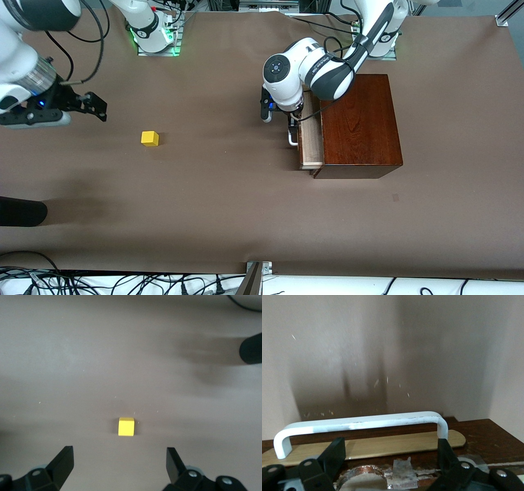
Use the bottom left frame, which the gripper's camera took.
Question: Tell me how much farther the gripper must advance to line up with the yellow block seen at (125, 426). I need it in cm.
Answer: It's 33.8 centimetres.

